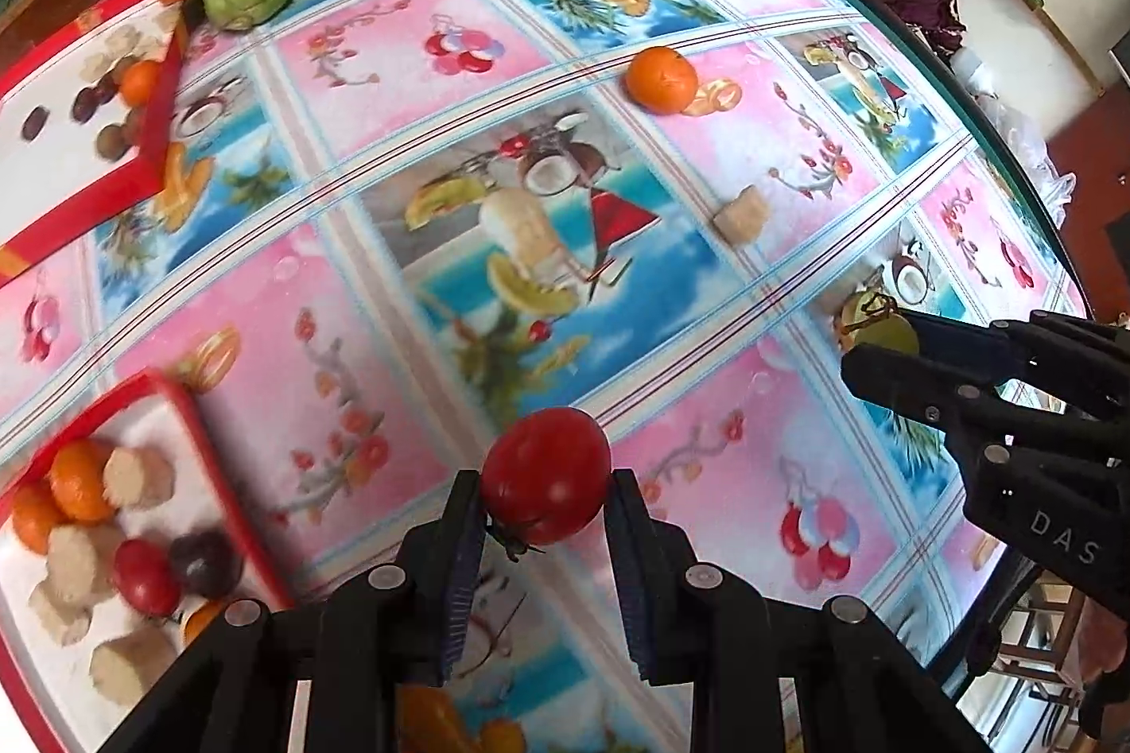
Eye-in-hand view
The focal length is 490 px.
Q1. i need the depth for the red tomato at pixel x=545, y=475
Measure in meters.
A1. About 0.104 m from the camera.

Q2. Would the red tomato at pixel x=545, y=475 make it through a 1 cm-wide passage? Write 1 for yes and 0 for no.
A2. 0

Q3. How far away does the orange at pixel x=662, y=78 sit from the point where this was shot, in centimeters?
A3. Maybe 20.2 cm.

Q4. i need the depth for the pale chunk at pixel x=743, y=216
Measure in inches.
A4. Its depth is about 7.5 in.

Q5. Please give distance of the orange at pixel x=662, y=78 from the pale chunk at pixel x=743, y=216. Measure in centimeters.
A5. Close to 7.9 cm.

